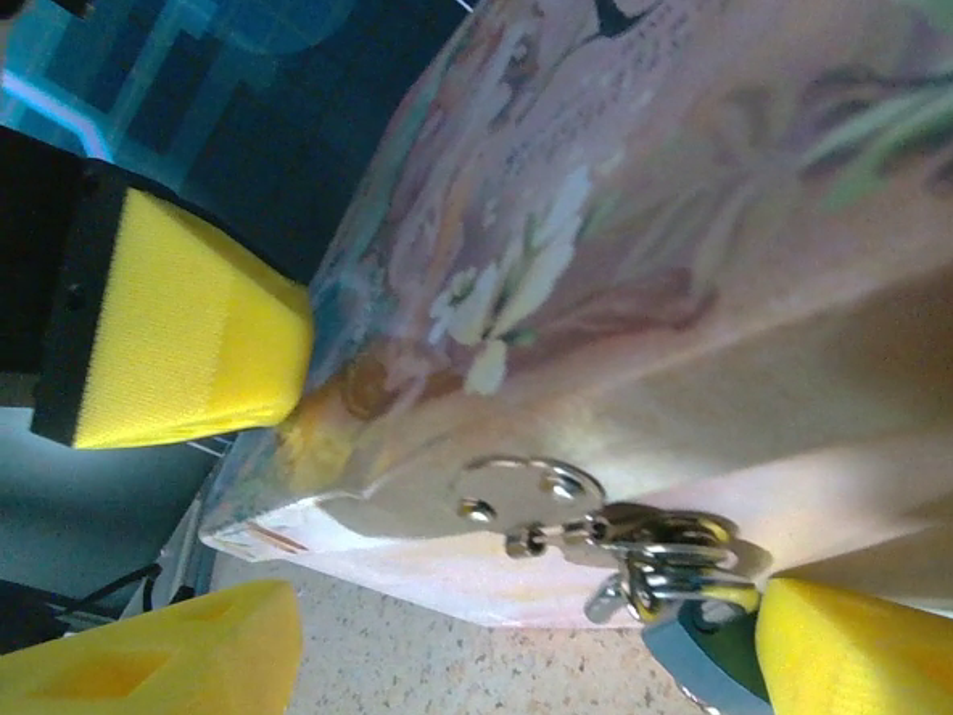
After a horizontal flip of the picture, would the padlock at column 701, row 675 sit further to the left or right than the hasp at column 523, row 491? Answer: left
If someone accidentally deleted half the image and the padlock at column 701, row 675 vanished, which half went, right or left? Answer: right
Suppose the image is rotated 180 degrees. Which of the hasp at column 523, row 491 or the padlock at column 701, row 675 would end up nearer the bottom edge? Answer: the hasp
